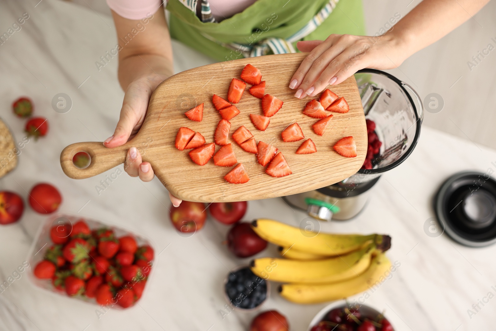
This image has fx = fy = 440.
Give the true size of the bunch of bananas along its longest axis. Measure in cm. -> It measures roughly 20 centimetres.
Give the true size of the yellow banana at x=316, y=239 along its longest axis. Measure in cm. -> It measures roughly 21 centimetres.
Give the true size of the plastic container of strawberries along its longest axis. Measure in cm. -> It measures roughly 19 centimetres.
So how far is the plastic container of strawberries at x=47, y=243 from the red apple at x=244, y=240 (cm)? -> Best guess: 30 centimetres.
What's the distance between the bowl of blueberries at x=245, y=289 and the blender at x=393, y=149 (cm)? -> Just about 29 centimetres.
